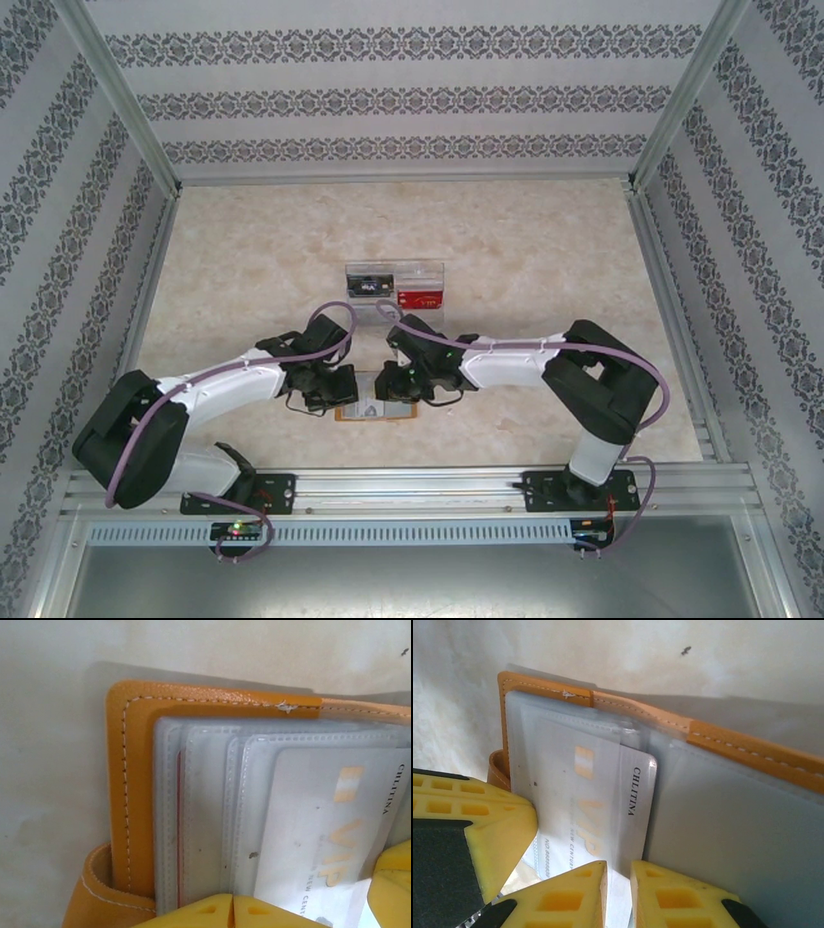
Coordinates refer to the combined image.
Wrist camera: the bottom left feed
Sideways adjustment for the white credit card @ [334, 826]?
right 1.2 in
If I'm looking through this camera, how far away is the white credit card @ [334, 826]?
~3.6 in
